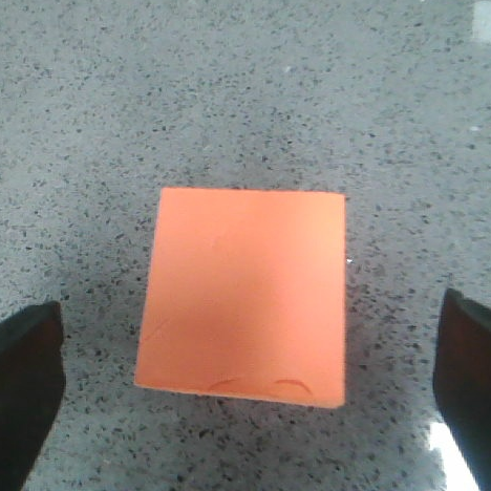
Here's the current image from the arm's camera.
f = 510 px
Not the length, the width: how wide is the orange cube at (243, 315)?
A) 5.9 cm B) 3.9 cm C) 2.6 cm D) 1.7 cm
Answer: A) 5.9 cm
